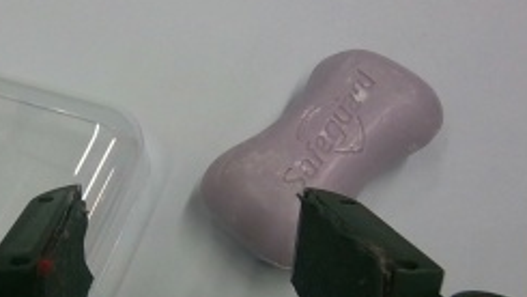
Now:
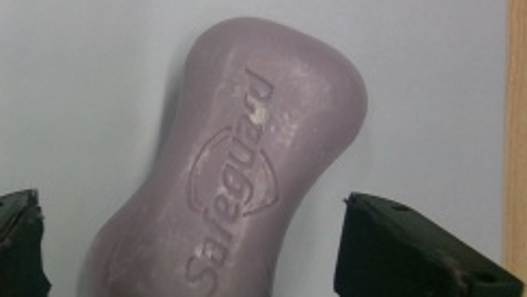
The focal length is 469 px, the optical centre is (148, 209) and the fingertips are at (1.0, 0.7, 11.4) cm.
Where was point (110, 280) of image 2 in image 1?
[226, 172]
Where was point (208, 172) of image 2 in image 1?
[316, 121]
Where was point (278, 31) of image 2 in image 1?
[385, 59]
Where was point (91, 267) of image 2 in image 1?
[216, 165]
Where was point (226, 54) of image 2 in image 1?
[346, 59]
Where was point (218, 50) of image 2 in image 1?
[340, 58]
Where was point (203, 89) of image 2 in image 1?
[323, 77]
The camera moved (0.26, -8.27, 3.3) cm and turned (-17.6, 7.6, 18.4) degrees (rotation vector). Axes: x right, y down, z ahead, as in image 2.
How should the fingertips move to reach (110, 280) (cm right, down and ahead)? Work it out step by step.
Match in image 1: (226, 172)
Lens distortion: small
With the camera's turn undone = (226, 172) rotated by (17.6, -7.6, -18.4) degrees = (126, 7)
Parallax in y = 7 - 280 = -273 px
Pixels from centre = 7 - 209 = -202 px
Depth = (focal length × move down - pixels from centre × move ahead) / parallax = (469 × (-8.27) - (-202) × 3.3) / (-273) = (-3878.63 - (-666.6)) / (-273) = -3212.03 / (-273) = 11.8 cm
Right of the camera = (x - centre x) × depth / focal length = (110 - 148) × 11.8 / 469 = -1.0 cm
Down from the camera = (y - centre y) × depth / focal length = (280 - 209) × 11.8 / 469 = 1.8 cm
Offset = (right, down, depth) - fingertips = (-1.0, 1.8, 11.8) - (1.0, 0.7, 11.4) = (-2.0, 1.1, 0.4) cm
Is that point where the fingertips would close? maybe
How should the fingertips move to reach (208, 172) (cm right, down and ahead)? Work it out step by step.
Match in image 1: (316, 121)
Lens distortion: small
With the camera's turn undone = (316, 121) rotated by (17.6, -7.6, -18.4) degrees = (203, -80)
Parallax in y = -80 - 172 = -252 px
Pixels from centre = -80 - 209 = -289 px
Depth = (focal length × move down - pixels from centre × move ahead) / parallax = (469 × (-8.27) - (-289) × 3.3) / (-252) = (-3878.63 - (-953.7)) / (-252) = -2924.93 / (-252) = 11.6 cm
Right of the camera = (x - centre x) × depth / focal length = (208 - 148) × 11.6 / 469 = 1.5 cm
Down from the camera = (y - centre y) × depth / focal length = (172 - 209) × 11.6 / 469 = -0.9 cm
Offset = (right, down, depth) - fingertips = (1.5, -0.9, 11.6) - (1.0, 0.7, 11.4) = (0.5, -1.6, 0.2) cm
Is that point where the fingertips would close? maybe
